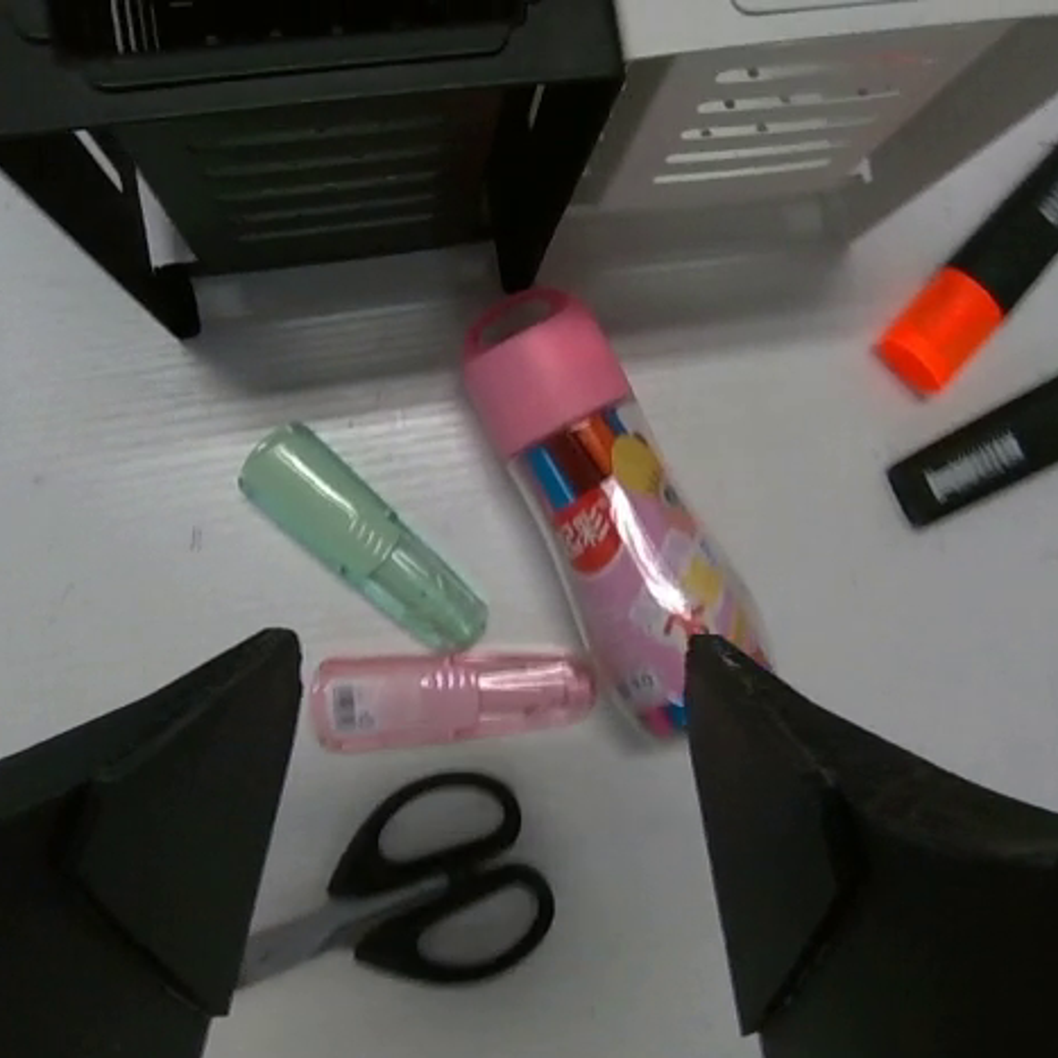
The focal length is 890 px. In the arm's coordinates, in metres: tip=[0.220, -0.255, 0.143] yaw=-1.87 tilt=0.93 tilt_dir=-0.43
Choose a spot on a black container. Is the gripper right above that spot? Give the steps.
Black container: pixel (300, 116)
Spot straight below the gripper: (433, 622)
Gap right in the image ≈ -0.033 m
Gap up in the image ≈ 0.092 m
Image right, in the arm's axes = (cos(yaw), sin(yaw)) = (cos(-1.87), sin(-1.87)) = (-0.295, -0.956)
Image up, in the arm's axes = (-sin(yaw), cos(yaw)) = (0.956, -0.295)
Move = gap right × image right + gap up × image up = -0.033 × (-0.295, -0.956) + 0.092 × (0.956, -0.295) = (0.098, 0.004) m
New position = tip + move = (0.220, -0.255) + (0.098, 0.004) = (0.318, -0.251) m
Distance to move = √(0.098² + 0.004²) = 0.098 m
Lined up (within 0.02 m)? 0.098 ≥ 0.02, so no
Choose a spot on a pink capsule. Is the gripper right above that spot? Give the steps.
Pink capsule: pixel (451, 696)
Spot straight below the gripper: (433, 622)
Gap right in the image ≈ 0.006 m
Gap up in the image ≈ -0.023 m
Image right, in the arm's axes = (cos(yaw), sin(yaw)) = (cos(-1.87), sin(-1.87)) = (-0.295, -0.956)
Image up, in the arm's axes = (-sin(yaw), cos(yaw)) = (0.956, -0.295)
Move = gap right × image right + gap up × image up = 0.006 × (-0.295, -0.956) + (-0.023) × (0.956, -0.295) = (-0.024, 0.001) m
New position = tip + move = (0.220, -0.255) + (-0.024, 0.001) = (0.196, -0.254) m
Distance to move = √((-0.024)² + 0.001²) = 0.024 m
Lined up (within 0.02 m)? 0.024 ≥ 0.02, so no
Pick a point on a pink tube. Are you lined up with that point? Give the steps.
Pink tube: pixel (606, 547)
Spot straight below the gripper: (433, 622)
Gap right in the image ≈ 0.044 m
Gap up in the image ≈ 0.021 m
Image right, in the arm's axes = (cos(yaw), sin(yaw)) = (cos(-1.87), sin(-1.87)) = (-0.295, -0.956)
Image up, in the arm's axes = (-sin(yaw), cos(yaw)) = (0.956, -0.295)
Move = gap right × image right + gap up × image up = 0.044 × (-0.295, -0.956) + 0.021 × (0.956, -0.295) = (0.007, -0.048) m
New position = tip + move = (0.220, -0.255) + (0.007, -0.048) = (0.227, -0.303) m
Distance to move = √(0.007² + (-0.048)²) = 0.049 m
Lined up (within 0.02 m)? 0.049 ≥ 0.02, so no
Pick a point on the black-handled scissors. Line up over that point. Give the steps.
Black-handled scissors: pixel (427, 886)
Spot straight below the gripper: (433, 622)
Gap right in the image ≈ -0.001 m
Gap up in the image ≈ -0.081 m
Image right, in the arm's axes = (cos(yaw), sin(yaw)) = (cos(-1.87), sin(-1.87)) = (-0.295, -0.956)
Image up, in the arm's axes = (-sin(yaw), cos(yaw)) = (0.956, -0.295)
Move = gap right × image right + gap up × image up = -0.001 × (-0.295, -0.956) + (-0.081) × (0.956, -0.295) = (-0.077, 0.025) m
New position = tip + move = (0.220, -0.255) + (-0.077, 0.025) = (0.143, -0.230) m
Distance to move = √((-0.077)² + 0.025²) = 0.081 m
Lined up to begin with (within 0.02 m)? 0.081 ≥ 0.02, so no
